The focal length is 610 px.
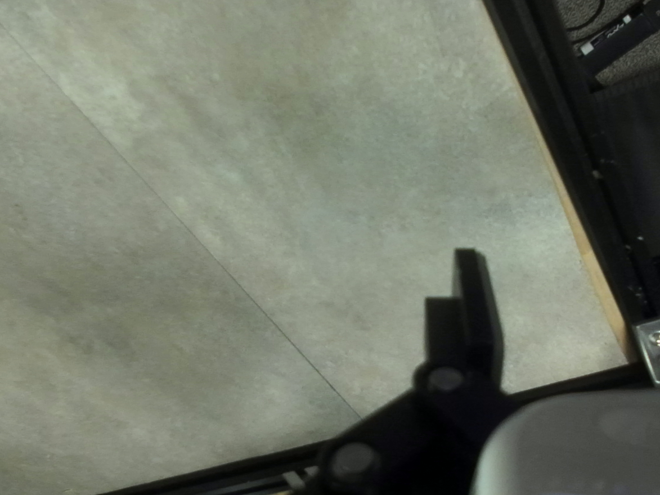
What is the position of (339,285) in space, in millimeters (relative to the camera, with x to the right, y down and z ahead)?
(5, 19, 300)

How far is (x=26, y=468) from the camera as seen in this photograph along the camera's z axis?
0.468 metres

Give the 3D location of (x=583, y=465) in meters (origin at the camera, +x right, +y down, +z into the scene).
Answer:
(0.031, 0.027, 0.070)

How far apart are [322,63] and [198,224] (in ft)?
0.338

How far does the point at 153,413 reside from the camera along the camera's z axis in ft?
1.305

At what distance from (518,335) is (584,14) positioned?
0.847 meters

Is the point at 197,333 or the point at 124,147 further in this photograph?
the point at 197,333

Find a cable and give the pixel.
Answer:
[642, 4]

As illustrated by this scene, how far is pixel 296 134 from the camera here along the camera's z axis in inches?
9.93

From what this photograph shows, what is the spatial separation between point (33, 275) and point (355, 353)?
173 mm

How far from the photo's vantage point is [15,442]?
1.467 ft

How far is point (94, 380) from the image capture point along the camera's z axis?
1.264 ft

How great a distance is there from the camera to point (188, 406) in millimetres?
386

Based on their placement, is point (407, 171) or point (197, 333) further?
point (197, 333)

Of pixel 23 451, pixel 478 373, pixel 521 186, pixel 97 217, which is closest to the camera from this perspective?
pixel 478 373

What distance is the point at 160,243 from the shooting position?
0.999ft

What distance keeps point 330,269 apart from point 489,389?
0.193 metres

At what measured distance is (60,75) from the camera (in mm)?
256
